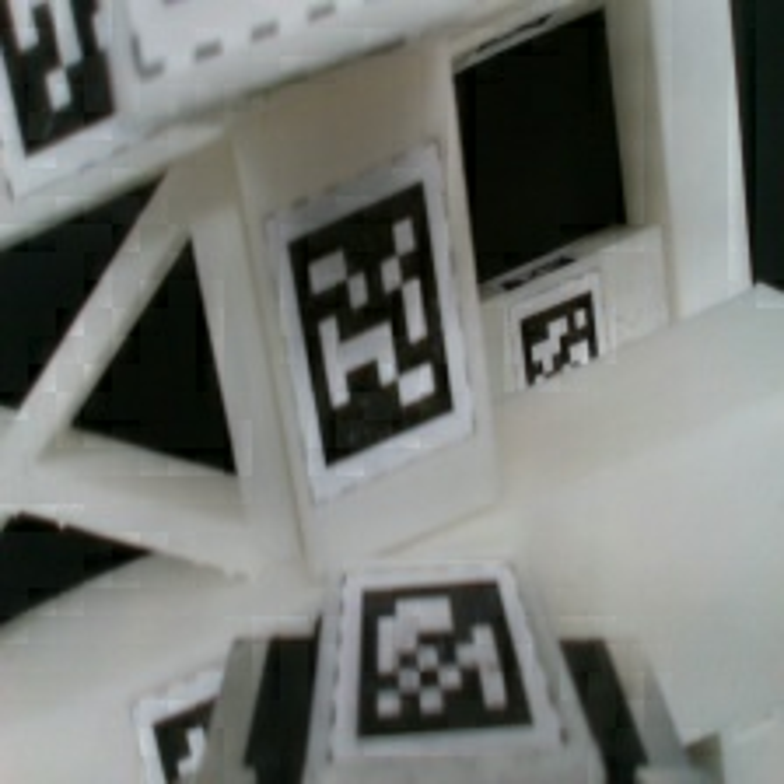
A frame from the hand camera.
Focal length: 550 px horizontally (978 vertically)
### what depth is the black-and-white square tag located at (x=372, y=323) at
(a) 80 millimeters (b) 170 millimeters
a

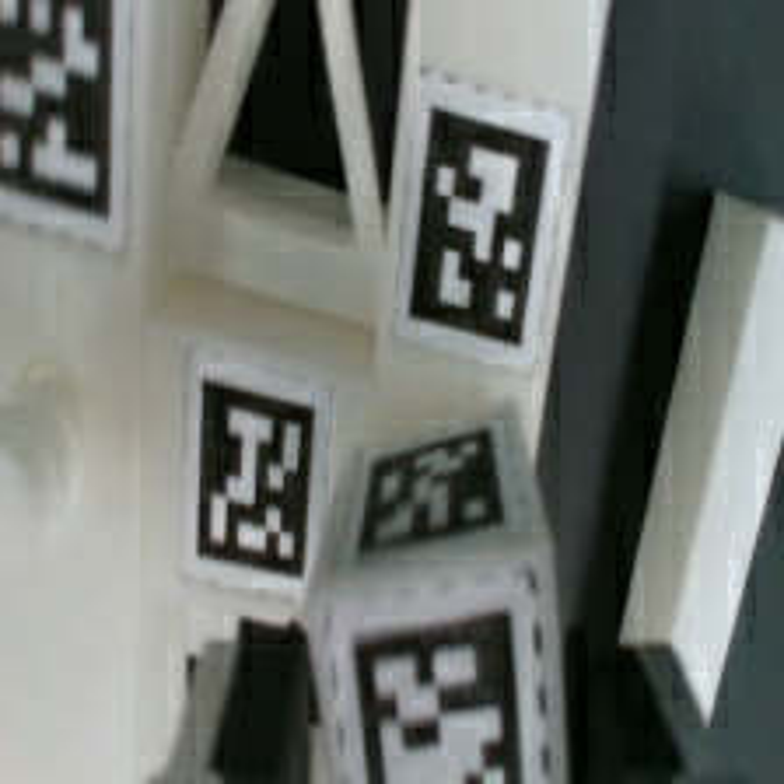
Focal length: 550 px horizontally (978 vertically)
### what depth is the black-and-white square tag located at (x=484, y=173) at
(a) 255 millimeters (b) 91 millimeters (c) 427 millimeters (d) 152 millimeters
b

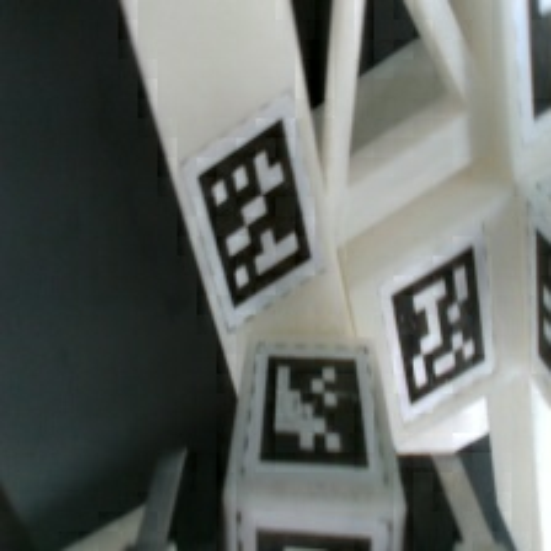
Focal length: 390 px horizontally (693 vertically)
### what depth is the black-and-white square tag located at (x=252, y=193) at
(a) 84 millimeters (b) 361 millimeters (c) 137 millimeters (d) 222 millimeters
a

